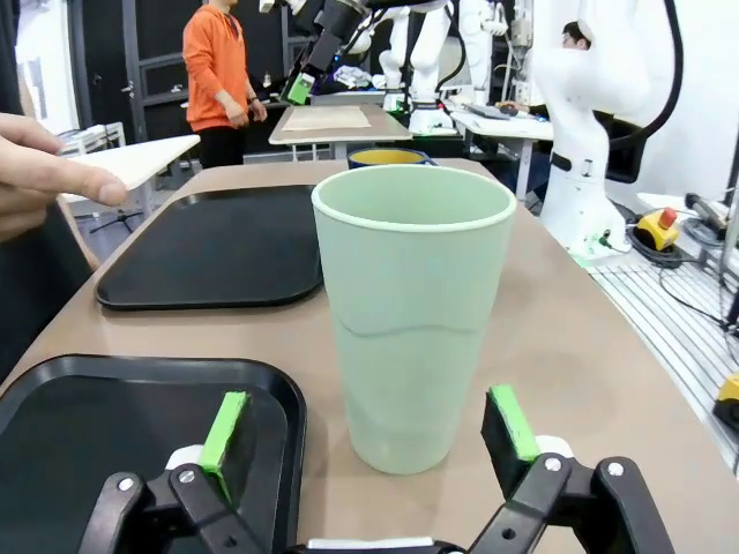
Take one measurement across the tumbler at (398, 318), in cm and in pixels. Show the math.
Actual size ≈ 7.2 cm
Opposite edges: (332, 329), (492, 304)
Size in pixels = sqrt((492 - 332)^2 + (329 - 304)^2) = 162 px
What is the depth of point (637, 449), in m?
0.226
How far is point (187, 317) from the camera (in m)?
0.367
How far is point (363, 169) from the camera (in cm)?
20.7
